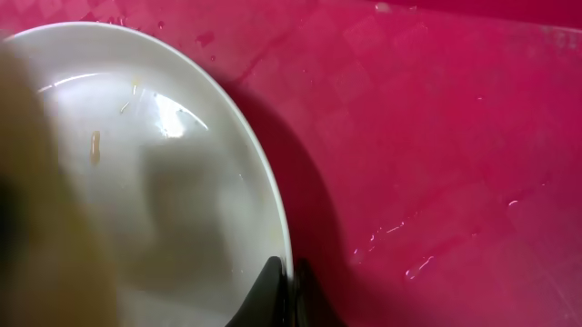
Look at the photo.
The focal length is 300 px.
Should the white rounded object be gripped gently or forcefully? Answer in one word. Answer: Gently
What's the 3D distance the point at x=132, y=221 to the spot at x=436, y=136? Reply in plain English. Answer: The distance is about 11.7 cm.
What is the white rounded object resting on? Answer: It is resting on a glossy pinkish-red surface.
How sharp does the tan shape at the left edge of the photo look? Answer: Very blurry and out of focus
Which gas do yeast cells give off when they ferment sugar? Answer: Carbon dioxide
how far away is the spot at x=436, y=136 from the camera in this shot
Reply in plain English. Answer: Looks like 9.7 cm.
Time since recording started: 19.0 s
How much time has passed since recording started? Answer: 19.0 s have passed since recording started.
